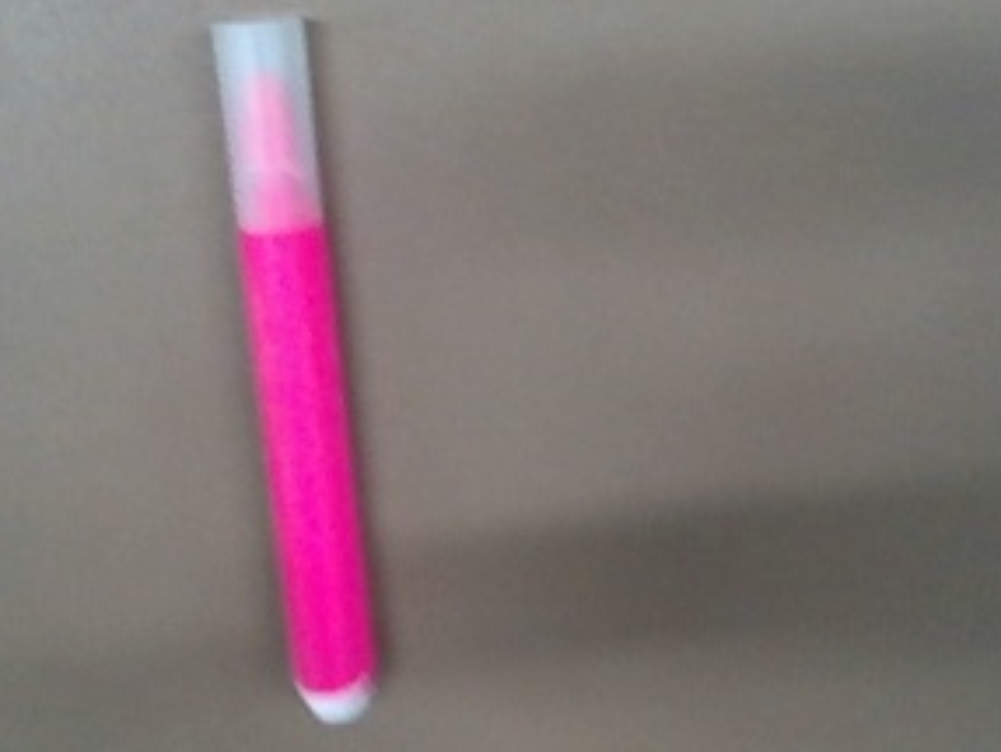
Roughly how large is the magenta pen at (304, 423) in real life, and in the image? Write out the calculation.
Real size ≈ 13.4 cm
Endpoints: (258, 19), (338, 721)
Apparent size = √((338 − 258)² + (721 − 19)²) = 707 px
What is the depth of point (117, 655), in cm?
27.6
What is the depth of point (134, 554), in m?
0.269
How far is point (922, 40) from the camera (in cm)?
23.3
